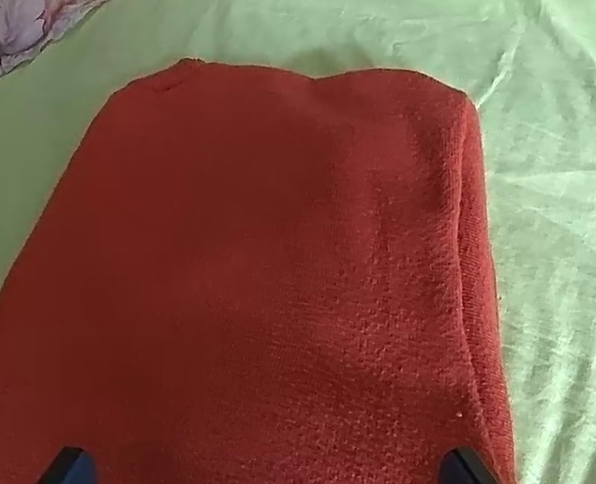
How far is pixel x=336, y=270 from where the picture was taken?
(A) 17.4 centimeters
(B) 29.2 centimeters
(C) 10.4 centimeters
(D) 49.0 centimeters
A
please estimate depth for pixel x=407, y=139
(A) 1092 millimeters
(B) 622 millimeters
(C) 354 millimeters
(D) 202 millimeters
D
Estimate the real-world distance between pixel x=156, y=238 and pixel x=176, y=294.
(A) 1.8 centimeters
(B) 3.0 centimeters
B
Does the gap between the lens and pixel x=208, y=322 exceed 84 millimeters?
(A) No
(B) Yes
B
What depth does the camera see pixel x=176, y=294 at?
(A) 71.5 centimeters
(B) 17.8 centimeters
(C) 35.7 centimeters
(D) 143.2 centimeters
B
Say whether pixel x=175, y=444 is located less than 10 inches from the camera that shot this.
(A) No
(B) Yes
B
